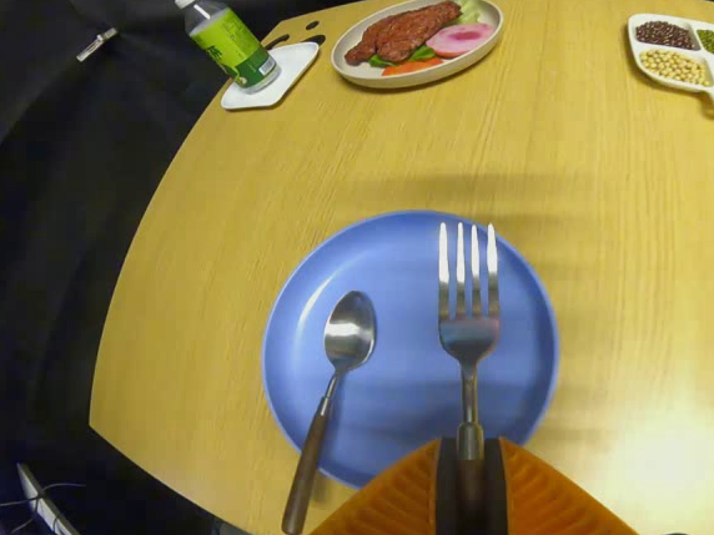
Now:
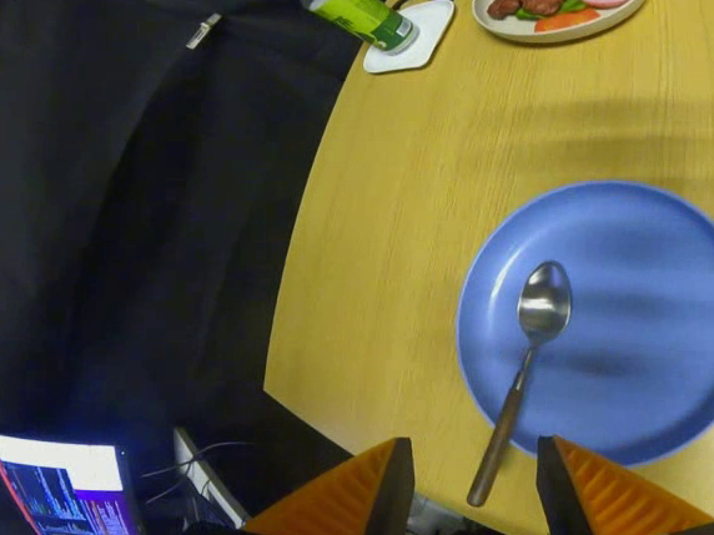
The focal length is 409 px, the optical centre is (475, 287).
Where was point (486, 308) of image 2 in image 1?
[293, 336]
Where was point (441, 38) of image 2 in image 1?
[297, 79]
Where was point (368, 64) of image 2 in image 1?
[226, 100]
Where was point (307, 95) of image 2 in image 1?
[167, 126]
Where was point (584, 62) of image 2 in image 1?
[418, 109]
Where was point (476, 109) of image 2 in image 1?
[310, 147]
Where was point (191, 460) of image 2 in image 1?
[37, 497]
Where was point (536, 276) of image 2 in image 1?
[342, 305]
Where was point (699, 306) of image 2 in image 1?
[499, 330]
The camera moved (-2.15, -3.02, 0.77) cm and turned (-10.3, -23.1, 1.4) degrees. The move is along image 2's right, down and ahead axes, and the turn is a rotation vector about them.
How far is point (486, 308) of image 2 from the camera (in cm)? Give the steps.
Same point in image 1: (293, 336)
Lens distortion: too large to triangulate
Estimated depth: about 31.5 cm
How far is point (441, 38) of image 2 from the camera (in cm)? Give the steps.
Same point in image 1: (297, 79)
Lens distortion: too large to triangulate
Estimated depth: about 42.6 cm
